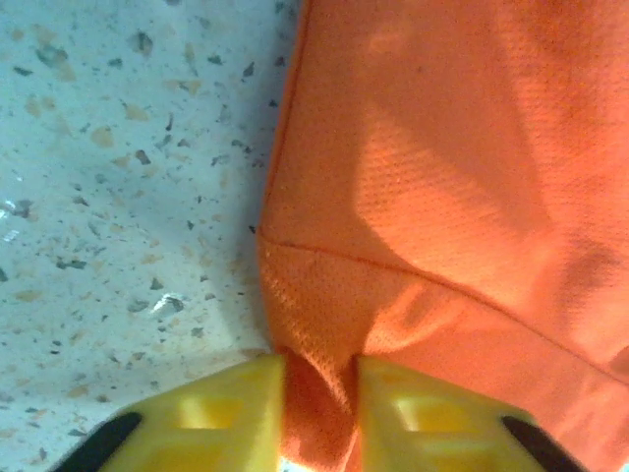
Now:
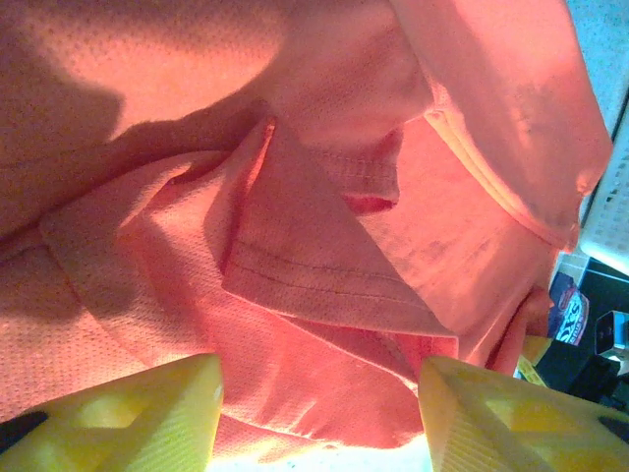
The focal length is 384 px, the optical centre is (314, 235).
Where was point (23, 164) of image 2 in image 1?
moved
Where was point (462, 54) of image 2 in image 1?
out of view
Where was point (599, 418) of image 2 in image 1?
on the gripper
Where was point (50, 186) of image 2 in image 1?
moved
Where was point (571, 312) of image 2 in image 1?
out of view
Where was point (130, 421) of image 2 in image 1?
on the gripper
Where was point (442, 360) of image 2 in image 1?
on the gripper
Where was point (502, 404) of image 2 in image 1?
on the gripper
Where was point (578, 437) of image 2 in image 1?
on the gripper
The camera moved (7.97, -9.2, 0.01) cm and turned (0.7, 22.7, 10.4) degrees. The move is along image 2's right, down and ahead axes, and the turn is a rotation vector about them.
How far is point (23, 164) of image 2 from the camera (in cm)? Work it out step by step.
Same point in image 1: it moved, so can't triangulate
Depth by eye ≈ 8.5 cm
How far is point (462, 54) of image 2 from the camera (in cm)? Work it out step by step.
Same point in image 1: out of view, so can't triangulate
Depth by eye ≈ 19.4 cm
